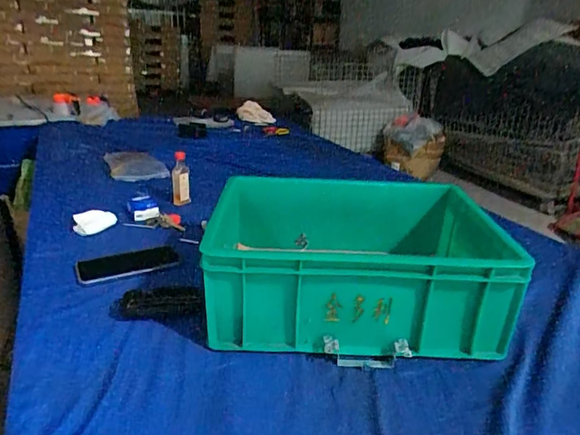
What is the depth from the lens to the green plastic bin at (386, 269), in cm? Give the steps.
Opposite edges: (201, 261), (532, 275)
Actual size across the line of sight ≈ 52.1 cm
Size in pixels = √((532 - 201)² + (275 - 261)²) = 331 px
Focal length ≈ 450 px
Depth = focal length × actual size / size in pixels = 450 × 52.1 / 331 = 70.8 cm
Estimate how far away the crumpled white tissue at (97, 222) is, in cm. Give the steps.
Opposite edges: (72, 228), (116, 216)
Actual size across the line of sight ≈ 8.8 cm
Size in pixels = √((116 - 72)² + (228 - 216)²) = 46 px
Depth = focal length × actual size / size in pixels = 450 × 8.8 / 46 = 86.1 cm
